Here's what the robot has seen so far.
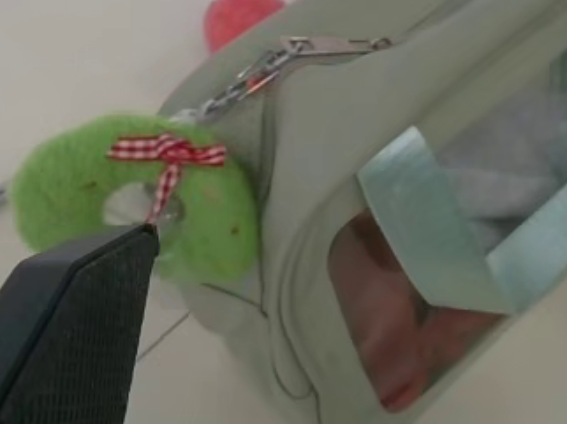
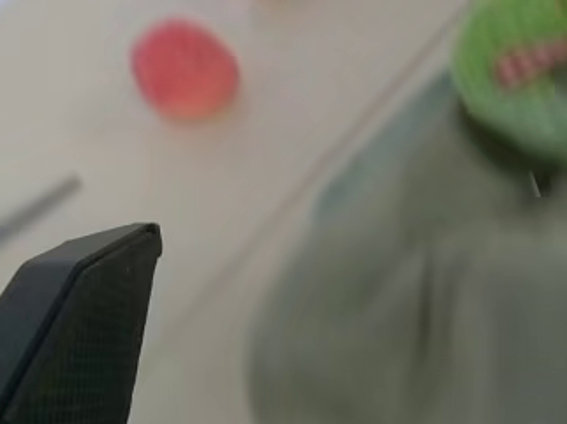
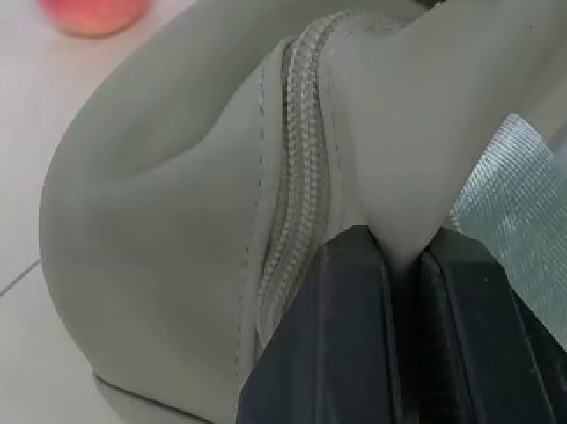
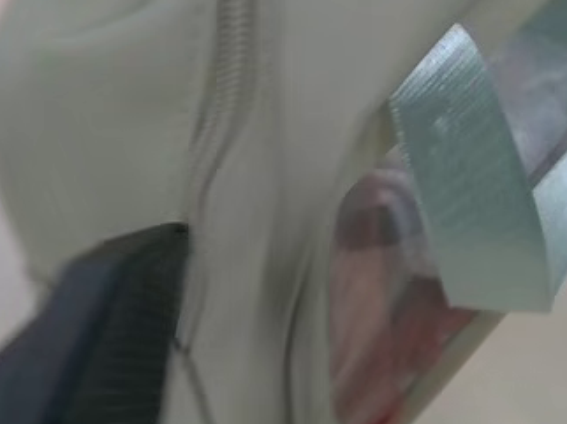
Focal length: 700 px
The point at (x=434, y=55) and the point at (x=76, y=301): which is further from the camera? The point at (x=434, y=55).
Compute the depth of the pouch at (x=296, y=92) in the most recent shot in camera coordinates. About 4.1 inches.
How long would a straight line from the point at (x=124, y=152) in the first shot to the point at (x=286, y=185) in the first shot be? About 1.8 inches.
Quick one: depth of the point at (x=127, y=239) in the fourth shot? About 4.0 inches.
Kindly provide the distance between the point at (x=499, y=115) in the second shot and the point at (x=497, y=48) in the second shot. About 1.1 inches.
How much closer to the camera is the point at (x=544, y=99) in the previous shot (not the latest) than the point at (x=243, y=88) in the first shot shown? 3.4 inches.
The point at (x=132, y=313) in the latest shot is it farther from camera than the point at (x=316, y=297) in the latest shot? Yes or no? No.
